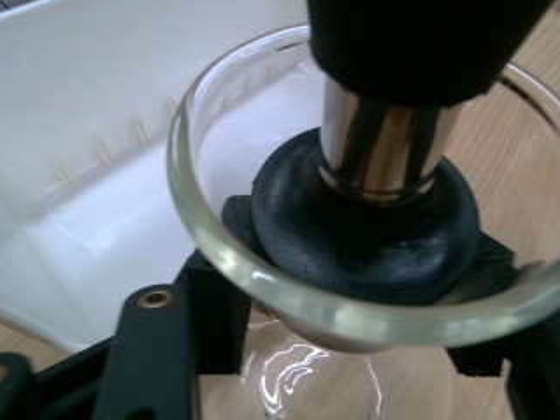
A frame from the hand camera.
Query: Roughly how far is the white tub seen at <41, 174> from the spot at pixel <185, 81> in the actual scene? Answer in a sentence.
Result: The Euclidean distance from the white tub seen at <41, 174> to the spot at pixel <185, 81> measures 4in.
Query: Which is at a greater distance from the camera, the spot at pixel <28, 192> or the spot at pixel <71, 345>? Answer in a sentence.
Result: Comparing the spot at pixel <71, 345> and the spot at pixel <28, 192>, the more distant object is the spot at pixel <28, 192>.
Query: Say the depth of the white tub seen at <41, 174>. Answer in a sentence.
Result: Measured from the camera, the white tub seen at <41, 174> is 8in away.
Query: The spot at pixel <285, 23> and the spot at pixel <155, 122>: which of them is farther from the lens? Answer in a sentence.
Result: In this photo, of the spot at pixel <285, 23> and the spot at pixel <155, 122>, the more distant one is the spot at pixel <285, 23>.
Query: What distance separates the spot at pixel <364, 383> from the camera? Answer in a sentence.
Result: The distance between the lens and the spot at pixel <364, 383> is 6in.
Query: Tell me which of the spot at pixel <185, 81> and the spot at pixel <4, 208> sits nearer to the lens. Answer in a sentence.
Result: Depth-wise, of the spot at pixel <185, 81> and the spot at pixel <4, 208>, the nearer is the spot at pixel <4, 208>.
